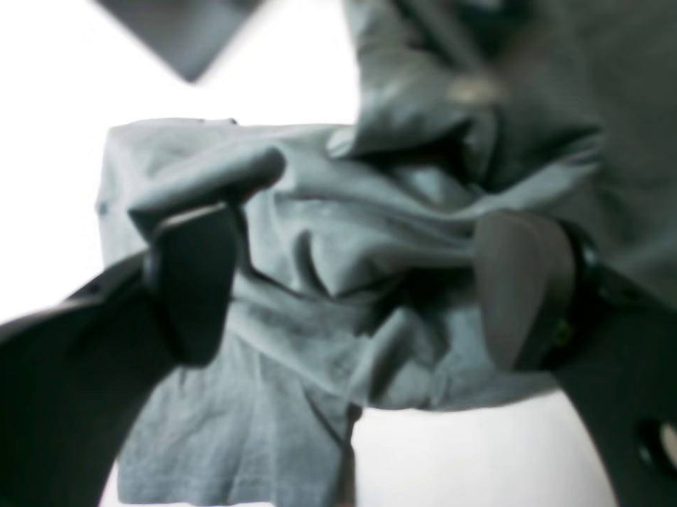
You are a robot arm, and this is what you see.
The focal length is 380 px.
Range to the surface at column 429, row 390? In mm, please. 168 millimetres.
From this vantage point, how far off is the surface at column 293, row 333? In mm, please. 185 millimetres.
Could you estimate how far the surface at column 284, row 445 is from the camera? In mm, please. 206 millimetres.
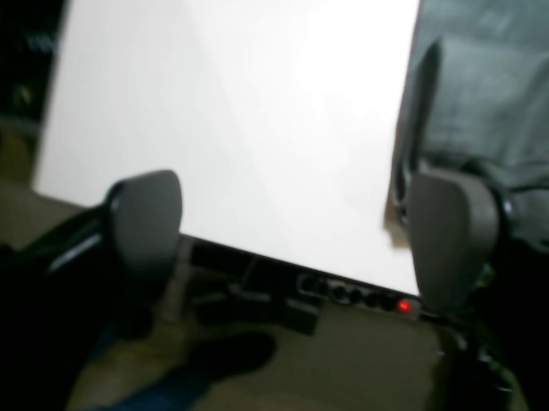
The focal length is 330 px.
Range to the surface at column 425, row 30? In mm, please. 166 millimetres.
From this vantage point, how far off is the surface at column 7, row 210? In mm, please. 1120 millimetres.
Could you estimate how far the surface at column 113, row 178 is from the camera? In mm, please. 210 millimetres.
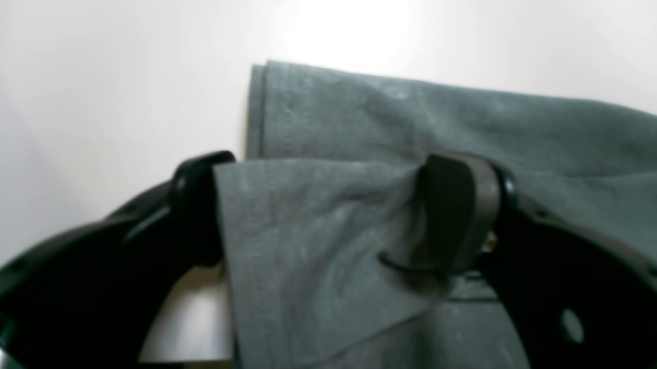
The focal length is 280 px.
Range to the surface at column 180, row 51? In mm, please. 114 millimetres.
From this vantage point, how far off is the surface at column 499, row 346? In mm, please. 98 millimetres.
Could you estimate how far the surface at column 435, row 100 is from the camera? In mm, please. 102 millimetres.
